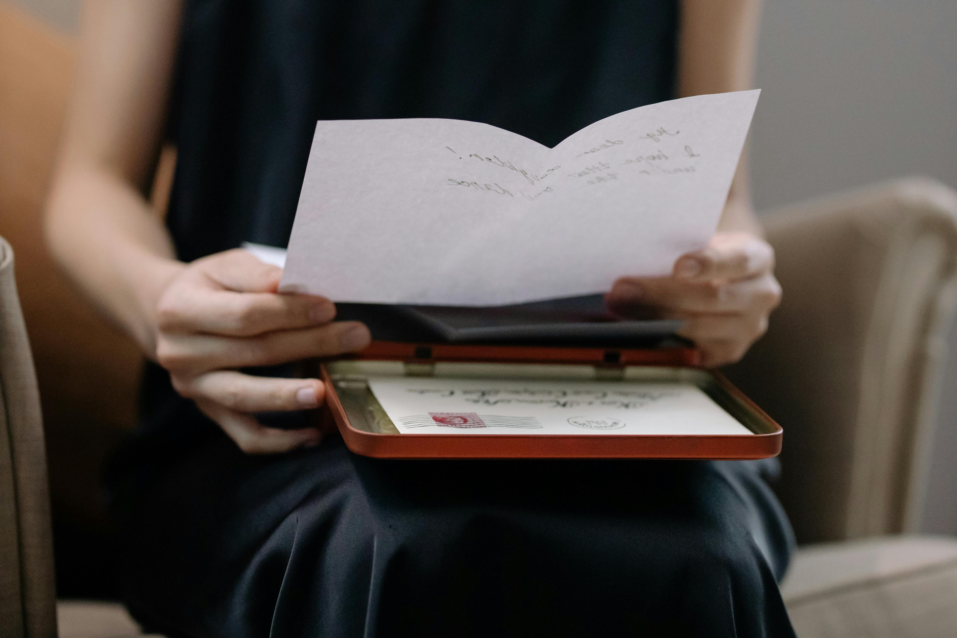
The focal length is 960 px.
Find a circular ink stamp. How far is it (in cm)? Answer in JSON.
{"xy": [596, 422], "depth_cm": 43.6}
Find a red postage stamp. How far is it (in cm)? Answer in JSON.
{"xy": [457, 419], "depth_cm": 42.4}
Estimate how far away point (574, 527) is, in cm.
42.6
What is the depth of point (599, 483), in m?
0.454
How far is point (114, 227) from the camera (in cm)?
61.3
